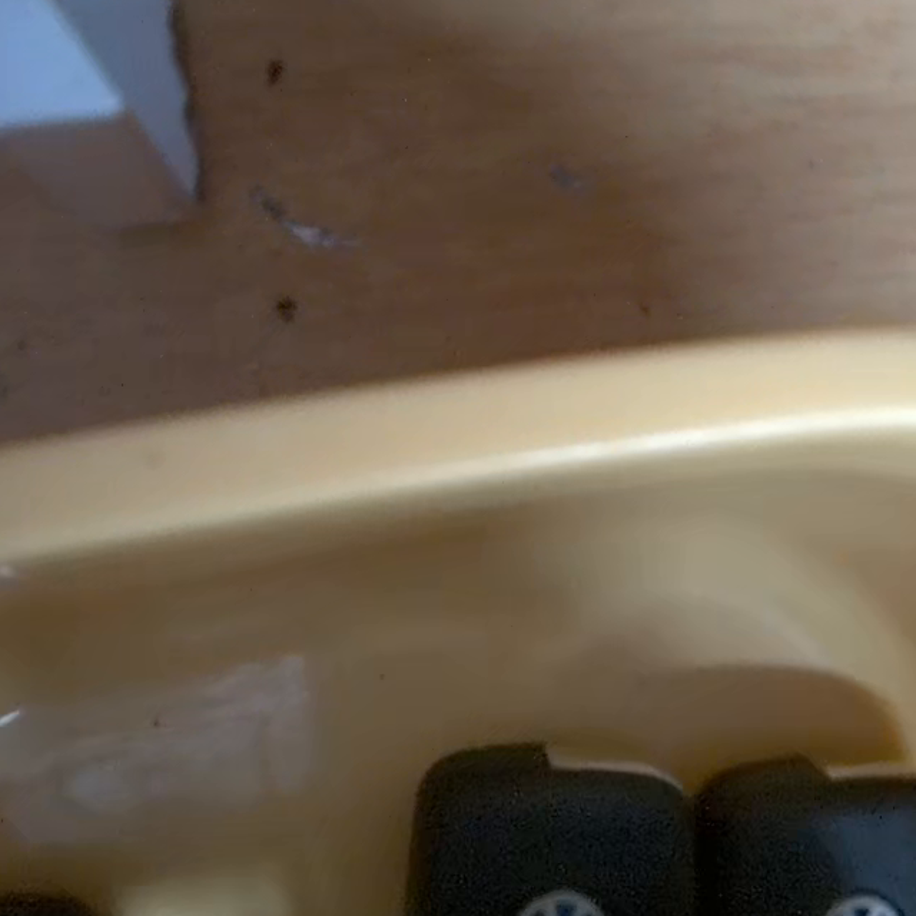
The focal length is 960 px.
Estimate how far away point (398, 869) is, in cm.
11.8
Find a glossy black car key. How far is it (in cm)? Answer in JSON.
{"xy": [550, 853], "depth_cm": 10.3}
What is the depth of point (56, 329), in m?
0.11
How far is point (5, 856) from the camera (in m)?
0.11
